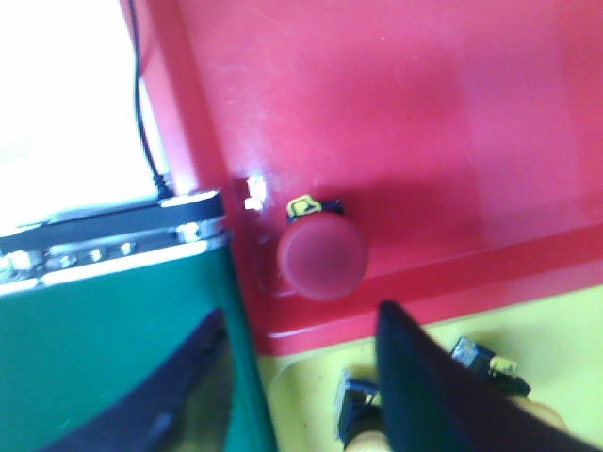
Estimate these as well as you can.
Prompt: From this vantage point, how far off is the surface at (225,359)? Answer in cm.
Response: ~9.1 cm

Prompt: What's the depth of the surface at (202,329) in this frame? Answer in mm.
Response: ~100 mm

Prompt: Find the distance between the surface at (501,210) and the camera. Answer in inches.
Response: ~10.4 in

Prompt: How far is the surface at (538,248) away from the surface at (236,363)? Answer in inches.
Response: ~8.7 in

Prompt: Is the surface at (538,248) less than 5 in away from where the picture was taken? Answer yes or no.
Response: no

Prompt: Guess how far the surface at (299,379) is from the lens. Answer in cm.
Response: ~27.8 cm

